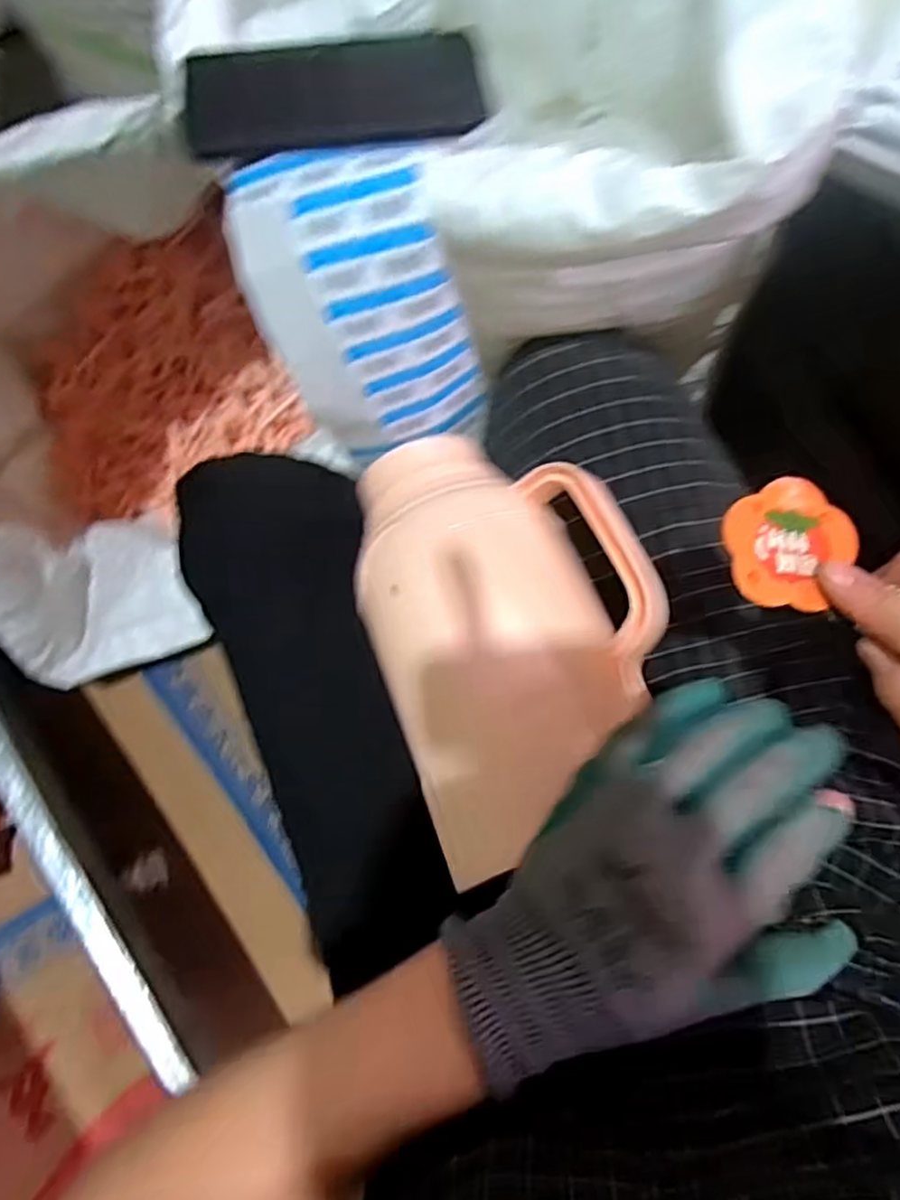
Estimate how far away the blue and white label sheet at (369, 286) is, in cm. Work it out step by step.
Edge pixels: (291, 151), (377, 458)
Physical size ~ 19.5 cm
Apparent size = sqrt((377 - 291)**2 + (458 - 151)**2) = 319 px
Focal length ~ 700 px
Distance from the camera = focal length * physical size / apparent size = 700 * 19.5 / 319 = 42.8 cm
